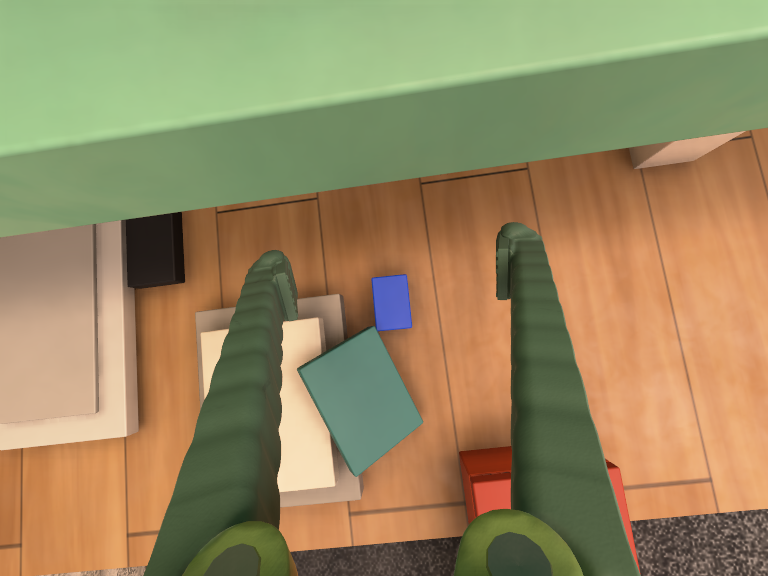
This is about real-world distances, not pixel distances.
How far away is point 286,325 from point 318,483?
16.1cm

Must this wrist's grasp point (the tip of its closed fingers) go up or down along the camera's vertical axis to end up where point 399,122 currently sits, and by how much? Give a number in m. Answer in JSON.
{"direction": "up", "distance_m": 0.028}

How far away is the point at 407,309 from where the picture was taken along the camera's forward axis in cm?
36.1

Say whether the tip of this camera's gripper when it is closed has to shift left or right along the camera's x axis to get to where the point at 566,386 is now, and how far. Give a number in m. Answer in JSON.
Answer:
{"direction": "right", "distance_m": 0.042}

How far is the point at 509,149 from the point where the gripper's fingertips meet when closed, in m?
0.130

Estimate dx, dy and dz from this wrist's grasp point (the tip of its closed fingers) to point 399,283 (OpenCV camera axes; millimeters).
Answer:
(11, 12, 132)

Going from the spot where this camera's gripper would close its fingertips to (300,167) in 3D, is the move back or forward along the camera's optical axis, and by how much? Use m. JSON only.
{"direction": "back", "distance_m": 0.126}

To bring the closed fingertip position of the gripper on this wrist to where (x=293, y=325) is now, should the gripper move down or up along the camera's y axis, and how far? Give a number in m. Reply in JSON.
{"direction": "down", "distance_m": 0.057}

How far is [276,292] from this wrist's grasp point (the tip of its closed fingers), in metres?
0.082

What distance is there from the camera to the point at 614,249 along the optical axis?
0.384 metres

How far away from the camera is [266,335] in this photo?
0.136m

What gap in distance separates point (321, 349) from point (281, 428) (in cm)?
8.9

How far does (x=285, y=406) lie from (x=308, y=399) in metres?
0.025

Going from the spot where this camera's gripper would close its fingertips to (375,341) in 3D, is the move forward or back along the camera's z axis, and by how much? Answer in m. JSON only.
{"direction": "forward", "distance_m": 0.119}

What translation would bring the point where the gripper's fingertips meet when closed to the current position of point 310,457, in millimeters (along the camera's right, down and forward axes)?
(-80, 188, 100)

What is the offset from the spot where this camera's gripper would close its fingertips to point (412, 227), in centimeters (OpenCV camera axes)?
(2.9, -5.7, 16.9)

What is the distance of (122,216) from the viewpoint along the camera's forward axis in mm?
128

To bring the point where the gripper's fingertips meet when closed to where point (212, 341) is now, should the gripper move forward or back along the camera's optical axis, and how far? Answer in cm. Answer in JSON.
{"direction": "forward", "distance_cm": 12.0}

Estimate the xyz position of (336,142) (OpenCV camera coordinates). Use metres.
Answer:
(-0.014, -0.042, 0.096)

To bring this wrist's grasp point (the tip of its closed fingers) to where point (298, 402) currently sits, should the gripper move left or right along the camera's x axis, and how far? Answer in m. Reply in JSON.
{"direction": "left", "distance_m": 0.094}
